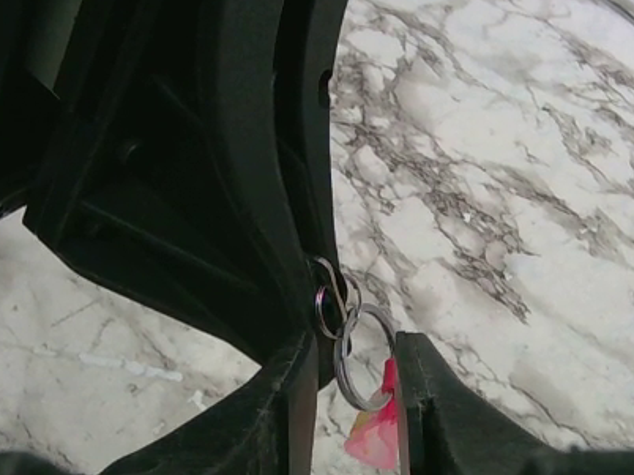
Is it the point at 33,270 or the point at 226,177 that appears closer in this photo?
the point at 226,177

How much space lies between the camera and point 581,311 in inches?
15.64

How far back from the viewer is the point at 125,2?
10.7cm

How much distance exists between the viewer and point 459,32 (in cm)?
57.5

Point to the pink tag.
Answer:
(377,431)

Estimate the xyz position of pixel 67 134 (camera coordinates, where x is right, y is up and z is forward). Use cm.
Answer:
(-5.1, 2.1, 13.5)

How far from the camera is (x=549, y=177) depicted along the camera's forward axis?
0.469m

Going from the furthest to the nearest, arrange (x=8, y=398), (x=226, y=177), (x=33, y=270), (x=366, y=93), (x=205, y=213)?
(x=366, y=93) → (x=33, y=270) → (x=8, y=398) → (x=205, y=213) → (x=226, y=177)

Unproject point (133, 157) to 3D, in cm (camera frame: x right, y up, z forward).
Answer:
(-4.1, 1.8, 14.4)

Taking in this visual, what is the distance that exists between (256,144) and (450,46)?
48.0cm

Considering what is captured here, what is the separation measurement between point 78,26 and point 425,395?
0.278 feet

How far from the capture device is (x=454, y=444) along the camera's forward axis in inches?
3.09

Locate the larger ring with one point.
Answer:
(363, 355)

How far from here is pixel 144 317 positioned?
39.4cm

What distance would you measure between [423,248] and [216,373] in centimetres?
16.1

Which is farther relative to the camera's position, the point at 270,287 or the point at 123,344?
the point at 123,344

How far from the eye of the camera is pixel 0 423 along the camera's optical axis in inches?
13.94

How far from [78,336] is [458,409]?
33.8 centimetres

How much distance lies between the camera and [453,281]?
1.347 ft
